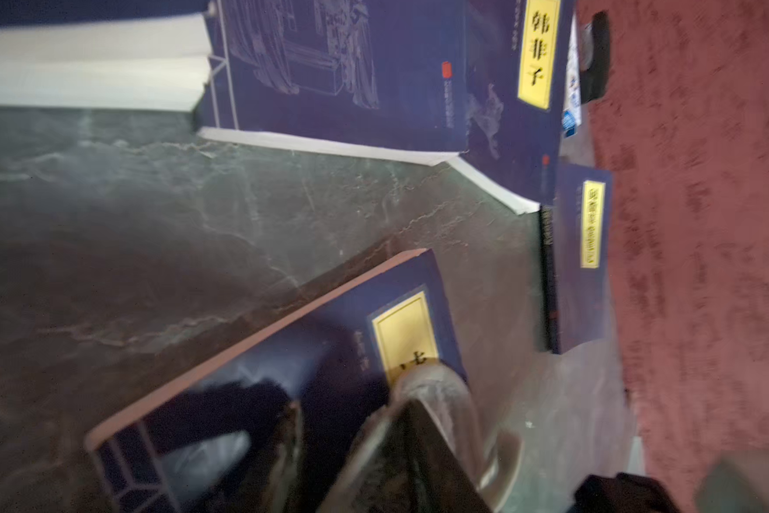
Depth to the book at [172, 450], please. Use a full sentence. -> In this image, the depth of the book at [172, 450] is roughly 7.7 centimeters.
Which direction, left or right, aligns the end effector with the book at [172, 450]? Use a full sentence. -> To grasp the book at [172, 450], the jaws have to slide left.
